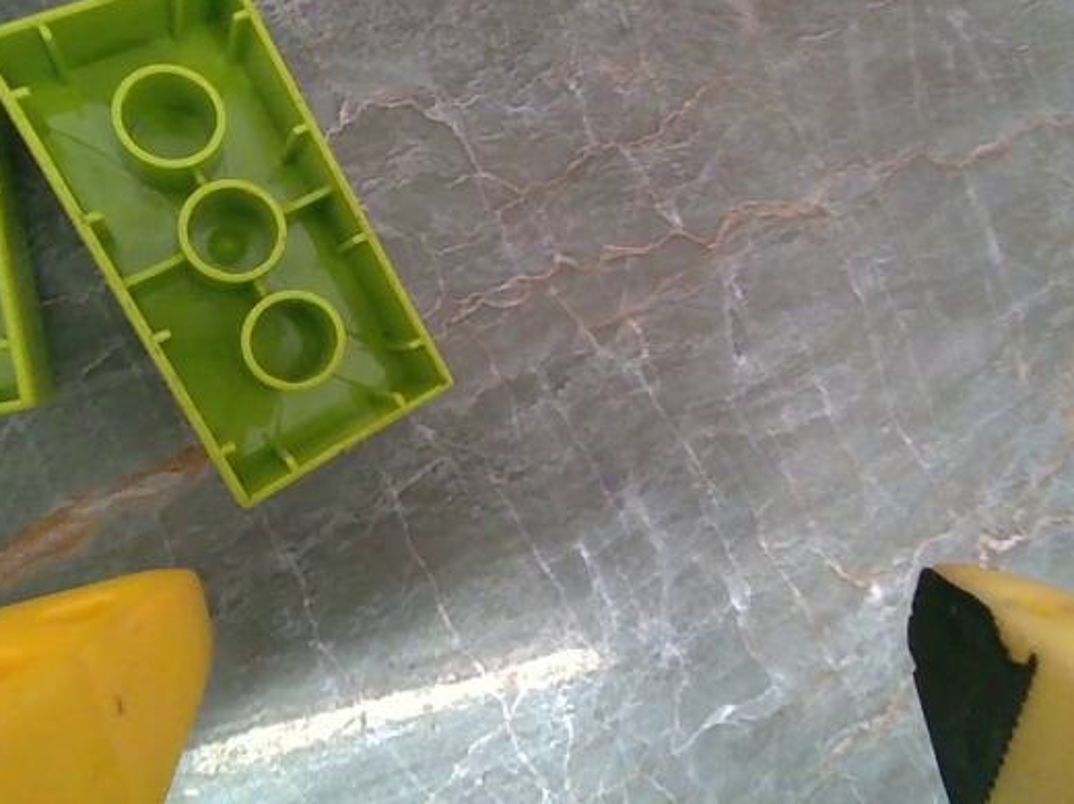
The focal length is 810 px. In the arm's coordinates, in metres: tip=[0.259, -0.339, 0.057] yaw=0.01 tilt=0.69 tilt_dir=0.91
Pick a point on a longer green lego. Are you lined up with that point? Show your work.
Longer green lego: pixel (149, 93)
Going straight down, the gripper lands at: (431, 542)
Error right in the image ≈ -0.043 m
Error up in the image ≈ 0.063 m
Image right, in the arm's axes = (cos(yaw), sin(yaw)) = (cos(0.01), sin(0.01)) = (1.000, 0.010)
Image up, in the arm's axes = (-sin(yaw), cos(yaw)) = (-0.010, 1.000)
Move = error right × image right + error up × image up = -0.043 × (1.000, 0.010) + 0.063 × (-0.010, 1.000) = (-0.044, 0.063) m
New position = tip + move = (0.259, -0.339) + (-0.044, 0.063) = (0.215, -0.276) m
Length of the move = √((-0.044)² + 0.063²) = 0.077 m
Lined up (within 0.02 m)? 0.077 ≥ 0.02, so no
